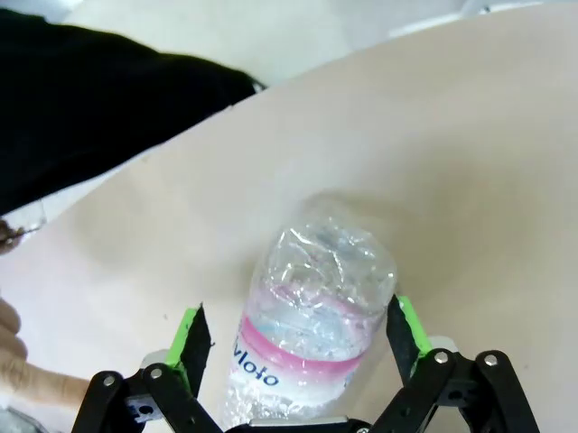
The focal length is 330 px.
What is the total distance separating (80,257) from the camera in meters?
0.21

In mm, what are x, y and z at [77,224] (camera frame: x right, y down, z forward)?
(-149, -1, 202)

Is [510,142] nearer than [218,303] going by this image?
Yes

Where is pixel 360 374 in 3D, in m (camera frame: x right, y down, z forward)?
(0.041, 0.083, 0.167)

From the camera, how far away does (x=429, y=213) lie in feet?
0.45

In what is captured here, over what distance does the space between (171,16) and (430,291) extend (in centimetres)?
131.1

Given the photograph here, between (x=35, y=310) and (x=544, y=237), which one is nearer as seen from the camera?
(x=544, y=237)

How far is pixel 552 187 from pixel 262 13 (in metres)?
1.07

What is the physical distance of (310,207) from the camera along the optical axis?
0.15 meters

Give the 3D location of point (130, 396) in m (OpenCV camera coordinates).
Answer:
(-0.052, 0.057, 0.090)

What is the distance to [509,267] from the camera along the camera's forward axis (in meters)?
0.13

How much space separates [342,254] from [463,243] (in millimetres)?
58

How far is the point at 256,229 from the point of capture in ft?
0.53

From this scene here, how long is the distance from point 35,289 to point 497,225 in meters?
0.36

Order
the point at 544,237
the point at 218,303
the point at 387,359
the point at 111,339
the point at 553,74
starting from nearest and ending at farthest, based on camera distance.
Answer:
1. the point at 553,74
2. the point at 544,237
3. the point at 387,359
4. the point at 218,303
5. the point at 111,339

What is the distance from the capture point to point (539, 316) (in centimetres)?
13.0

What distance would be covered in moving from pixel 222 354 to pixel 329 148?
0.452 ft

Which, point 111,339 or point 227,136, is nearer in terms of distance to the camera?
point 227,136

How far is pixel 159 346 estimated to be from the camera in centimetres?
20.8

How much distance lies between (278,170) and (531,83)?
12.5cm

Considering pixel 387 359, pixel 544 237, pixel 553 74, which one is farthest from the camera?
pixel 387 359

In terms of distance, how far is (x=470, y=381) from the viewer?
0.09m

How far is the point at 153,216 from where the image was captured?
7.01 inches
